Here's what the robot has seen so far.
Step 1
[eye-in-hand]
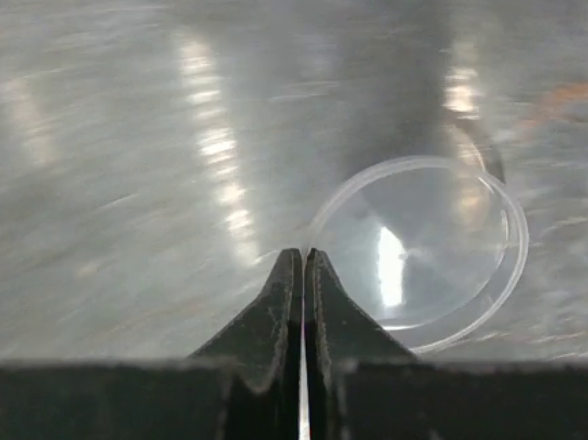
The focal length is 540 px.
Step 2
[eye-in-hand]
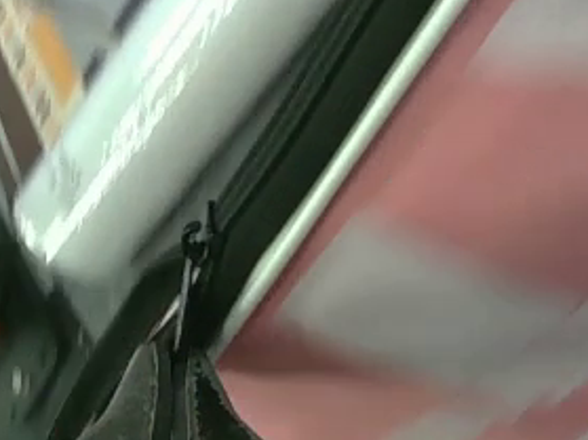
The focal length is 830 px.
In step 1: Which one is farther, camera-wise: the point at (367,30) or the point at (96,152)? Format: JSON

{"answer": "point at (96,152)"}

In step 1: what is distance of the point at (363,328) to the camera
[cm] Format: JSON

{"answer_cm": 9.2}

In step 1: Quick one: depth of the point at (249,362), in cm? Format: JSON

{"answer_cm": 7.7}

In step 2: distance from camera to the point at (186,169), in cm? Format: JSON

{"answer_cm": 38.0}

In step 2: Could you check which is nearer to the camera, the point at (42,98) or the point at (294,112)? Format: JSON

{"answer": "point at (294,112)"}

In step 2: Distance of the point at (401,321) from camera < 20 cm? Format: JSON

{"answer": true}

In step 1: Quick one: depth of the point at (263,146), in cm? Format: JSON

{"answer_cm": 17.6}

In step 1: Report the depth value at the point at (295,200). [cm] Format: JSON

{"answer_cm": 18.3}

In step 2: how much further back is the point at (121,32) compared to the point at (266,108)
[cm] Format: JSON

{"answer_cm": 11.0}

